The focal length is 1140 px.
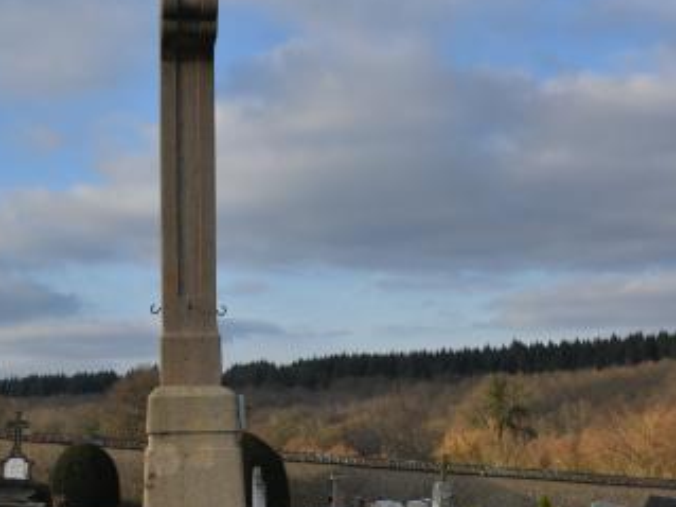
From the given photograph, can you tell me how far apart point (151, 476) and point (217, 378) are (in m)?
0.57

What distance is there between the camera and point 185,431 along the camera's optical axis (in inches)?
202

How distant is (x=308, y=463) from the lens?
29945mm

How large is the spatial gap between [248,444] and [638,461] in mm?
10031

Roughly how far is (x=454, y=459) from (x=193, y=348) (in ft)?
93.8

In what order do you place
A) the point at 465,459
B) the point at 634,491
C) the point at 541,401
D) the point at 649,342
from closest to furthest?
the point at 634,491
the point at 465,459
the point at 541,401
the point at 649,342

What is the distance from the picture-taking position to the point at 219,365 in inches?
209

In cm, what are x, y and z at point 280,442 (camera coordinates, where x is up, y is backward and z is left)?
(-722, -4339, 218)

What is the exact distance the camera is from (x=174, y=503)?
16.6ft

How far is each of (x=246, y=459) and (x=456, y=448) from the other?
1207 centimetres

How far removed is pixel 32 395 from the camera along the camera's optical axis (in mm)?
74787

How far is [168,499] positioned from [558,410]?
142ft

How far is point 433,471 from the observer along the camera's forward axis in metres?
27.5

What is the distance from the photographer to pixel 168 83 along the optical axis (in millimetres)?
5492

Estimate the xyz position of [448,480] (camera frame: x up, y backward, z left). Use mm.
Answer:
(-5223, -26410, -2514)

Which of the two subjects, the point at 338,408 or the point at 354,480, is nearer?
the point at 354,480

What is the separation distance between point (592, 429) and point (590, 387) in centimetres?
2037

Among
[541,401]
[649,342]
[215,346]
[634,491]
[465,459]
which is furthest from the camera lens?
[649,342]

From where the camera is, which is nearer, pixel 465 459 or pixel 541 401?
pixel 465 459

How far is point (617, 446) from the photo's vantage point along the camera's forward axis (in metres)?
30.9

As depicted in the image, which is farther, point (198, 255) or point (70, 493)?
point (70, 493)

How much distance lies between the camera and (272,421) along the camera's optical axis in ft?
171

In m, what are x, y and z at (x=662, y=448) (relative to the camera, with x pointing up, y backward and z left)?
(-4.88, -29.21, -7.98)
